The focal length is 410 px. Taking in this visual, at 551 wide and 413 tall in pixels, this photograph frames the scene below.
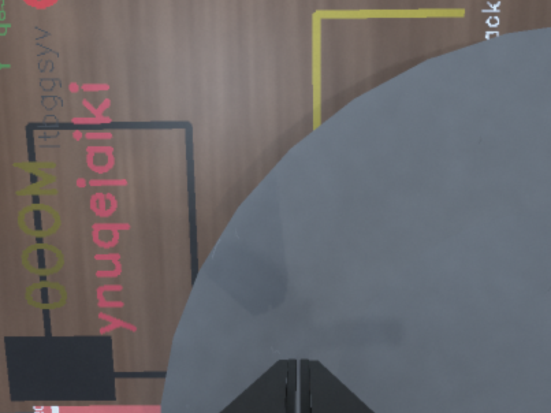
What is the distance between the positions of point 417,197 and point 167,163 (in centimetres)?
8.0

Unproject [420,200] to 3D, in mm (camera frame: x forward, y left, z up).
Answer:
(123, -44, 2)

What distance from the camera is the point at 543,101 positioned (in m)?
0.11

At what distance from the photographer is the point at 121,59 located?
0.13m

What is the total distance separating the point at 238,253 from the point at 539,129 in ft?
0.31

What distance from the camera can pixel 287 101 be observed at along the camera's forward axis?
0.13 metres

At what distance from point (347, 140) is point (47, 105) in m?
0.10

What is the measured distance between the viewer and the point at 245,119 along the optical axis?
131 mm

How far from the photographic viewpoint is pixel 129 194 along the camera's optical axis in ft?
0.45

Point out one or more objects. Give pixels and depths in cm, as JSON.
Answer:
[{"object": "plate", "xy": [449, 256], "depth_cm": 13.0}]

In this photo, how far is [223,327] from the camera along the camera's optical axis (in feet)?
0.41

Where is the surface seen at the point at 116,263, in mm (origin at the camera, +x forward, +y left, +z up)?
(141, 53, -19)

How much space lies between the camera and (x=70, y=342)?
0.15m

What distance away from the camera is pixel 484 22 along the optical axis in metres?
0.12

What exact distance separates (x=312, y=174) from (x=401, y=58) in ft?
0.16
